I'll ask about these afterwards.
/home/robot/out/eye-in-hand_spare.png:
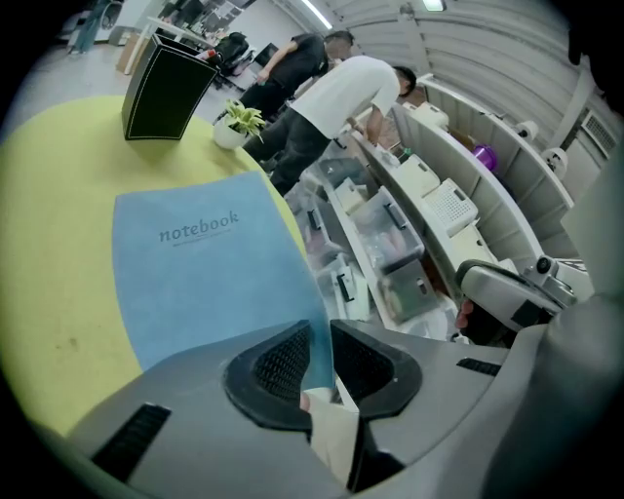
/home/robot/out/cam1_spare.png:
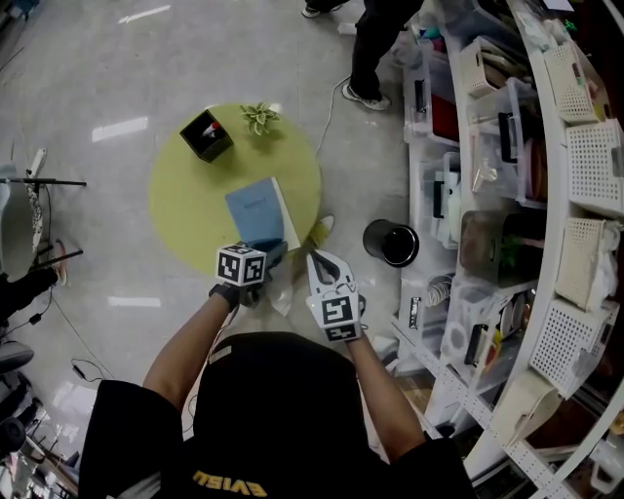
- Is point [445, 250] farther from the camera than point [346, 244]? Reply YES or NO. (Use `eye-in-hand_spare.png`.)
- NO
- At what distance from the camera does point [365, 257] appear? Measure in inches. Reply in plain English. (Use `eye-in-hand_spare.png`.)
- The camera is 32.6 inches from point [365, 257].
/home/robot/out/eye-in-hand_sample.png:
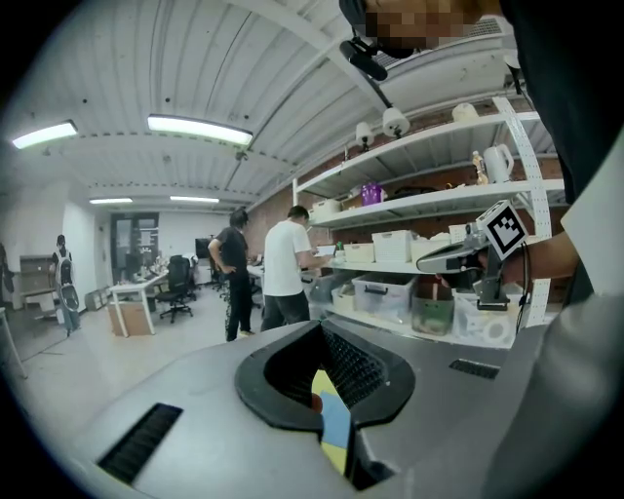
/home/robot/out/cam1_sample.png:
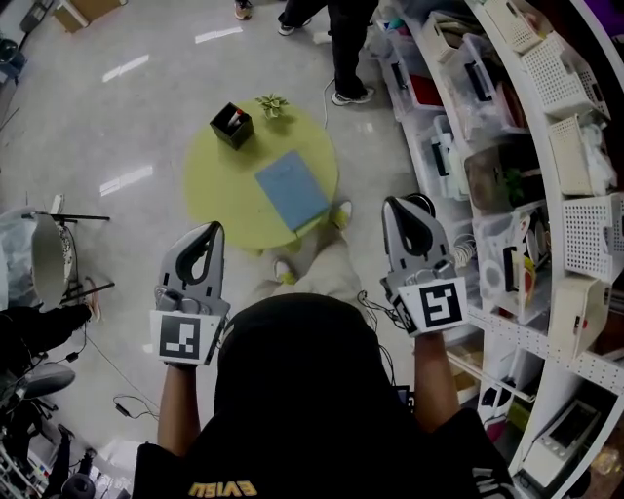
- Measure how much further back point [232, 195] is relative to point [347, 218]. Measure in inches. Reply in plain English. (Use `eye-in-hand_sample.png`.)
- Something like 103.5 inches.
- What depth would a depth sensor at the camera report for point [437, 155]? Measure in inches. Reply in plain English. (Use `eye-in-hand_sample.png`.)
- 34.7 inches from the camera.
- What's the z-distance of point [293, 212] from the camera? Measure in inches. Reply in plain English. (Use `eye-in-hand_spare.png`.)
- It's roughly 48.7 inches from the lens.
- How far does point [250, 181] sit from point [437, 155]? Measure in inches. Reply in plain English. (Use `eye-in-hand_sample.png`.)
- It comes to 150.4 inches.
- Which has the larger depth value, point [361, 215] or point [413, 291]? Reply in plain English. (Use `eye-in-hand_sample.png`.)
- It would be point [361, 215].
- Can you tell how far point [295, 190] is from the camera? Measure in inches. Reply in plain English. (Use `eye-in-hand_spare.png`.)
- The camera is 46.8 inches from point [295, 190].
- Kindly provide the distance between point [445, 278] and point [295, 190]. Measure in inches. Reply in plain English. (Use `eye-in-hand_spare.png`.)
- Around 54.9 inches, point to point.
